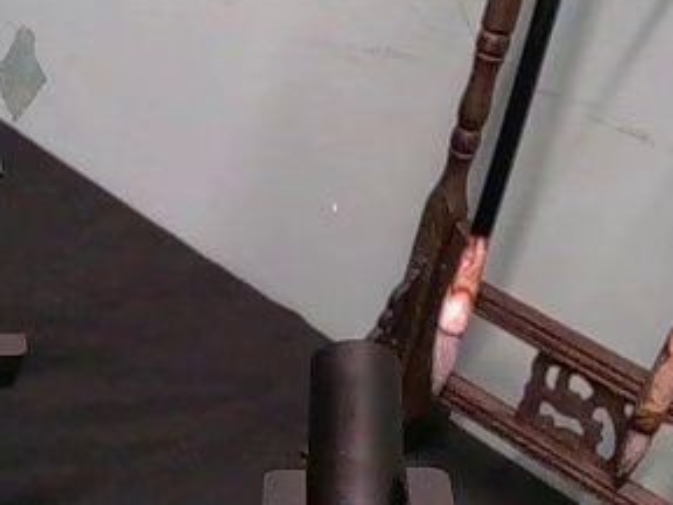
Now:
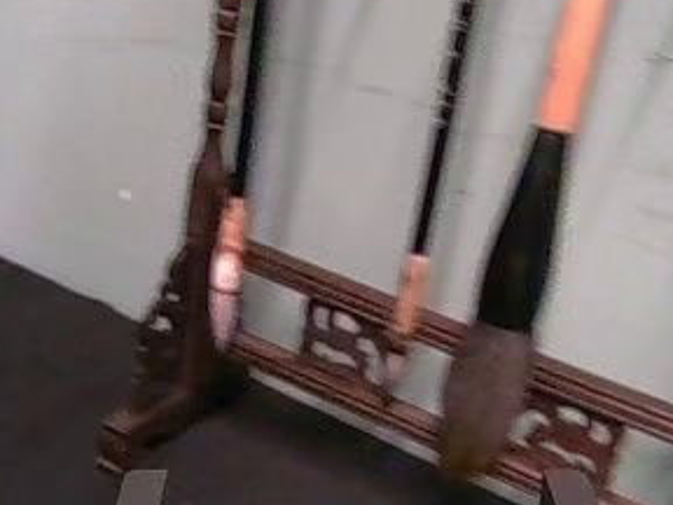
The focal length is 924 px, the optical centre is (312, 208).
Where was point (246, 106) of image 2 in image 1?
[503, 139]
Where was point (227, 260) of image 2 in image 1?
[458, 301]
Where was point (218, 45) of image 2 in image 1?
[474, 69]
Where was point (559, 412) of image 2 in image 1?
out of view
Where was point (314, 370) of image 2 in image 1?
[534, 431]
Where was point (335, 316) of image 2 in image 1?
[569, 378]
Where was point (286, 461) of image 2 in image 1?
out of view
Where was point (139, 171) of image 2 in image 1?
[354, 186]
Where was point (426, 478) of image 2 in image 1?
out of view
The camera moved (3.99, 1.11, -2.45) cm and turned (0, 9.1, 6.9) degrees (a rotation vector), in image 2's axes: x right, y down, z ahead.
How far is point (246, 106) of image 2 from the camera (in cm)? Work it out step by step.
Match in image 1: (503, 139)
Lens distortion: small
With the camera's turn undone = (503, 139) rotated by (0, -9.1, -6.9) degrees = (345, 127)
Disparity in x = 345 - 246 = 99 px
Pixels from centre = 345 - 312 = 33 px
Depth = (focal length * move right - pixels from centre * move ahead) / disparity = (924 * 3.99 - 33 * (-2.45)) / 99 = (3686.76 - (-80.85)) / 99 = 3767.61 / 99 = 38.1 cm
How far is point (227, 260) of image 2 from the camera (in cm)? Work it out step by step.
Match in image 1: (458, 301)
Lens distortion: small
With the camera's turn undone = (458, 301) rotated by (0, -9.1, -6.9) degrees = (320, 291)
Disparity in x = 320 - 227 = 93 px
Pixels from centre = 320 - 312 = 8 px
Depth = (focal length * move right - pixels from centre * move ahead) / disparity = (924 * 3.99 - 8 * (-2.45)) / 93 = (3686.76 - (-19.6)) / 93 = 3706.36 / 93 = 39.9 cm
